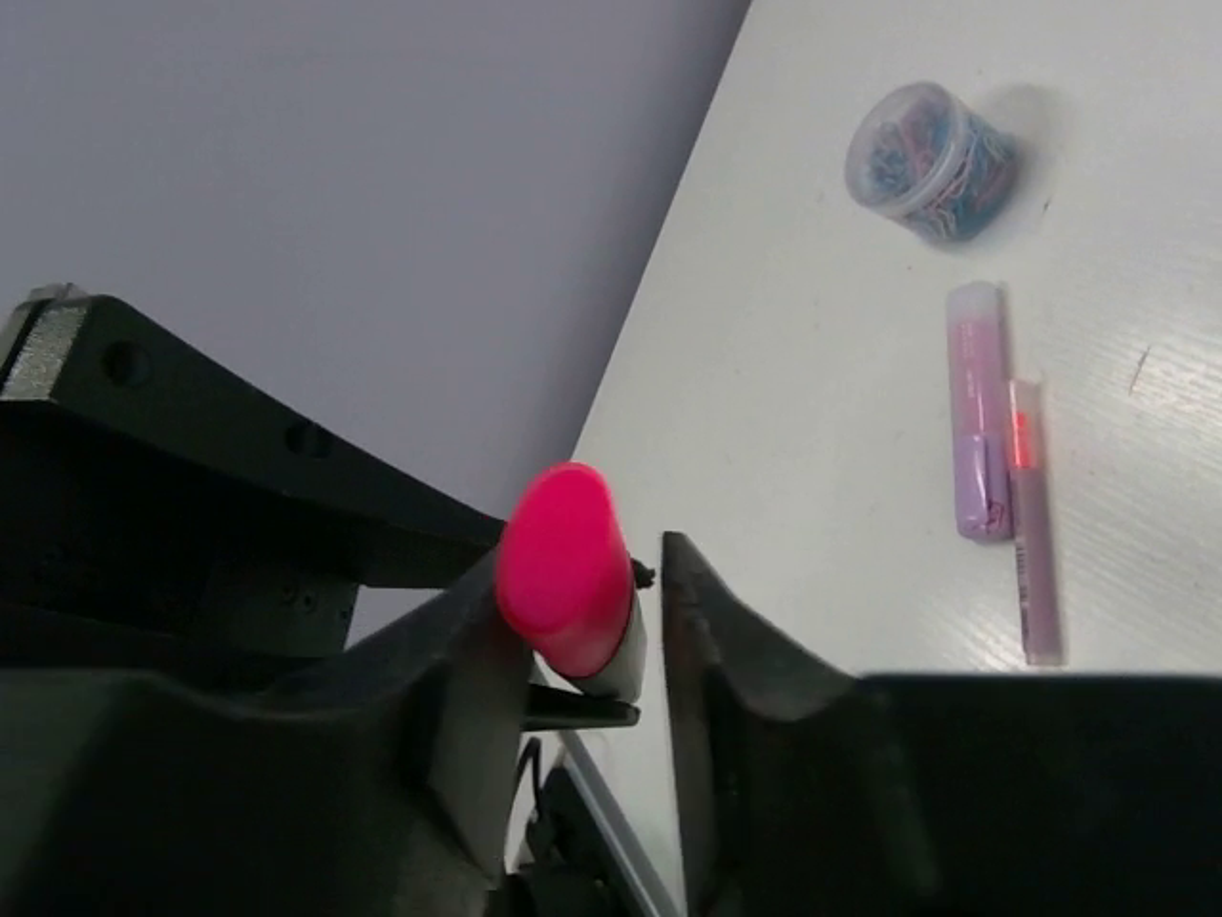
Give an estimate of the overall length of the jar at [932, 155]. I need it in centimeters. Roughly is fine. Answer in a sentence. The estimate for the length of the jar at [932, 155] is 8 centimeters.
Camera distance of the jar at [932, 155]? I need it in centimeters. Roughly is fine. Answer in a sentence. The camera sees the jar at [932, 155] at a depth of 33 centimeters.
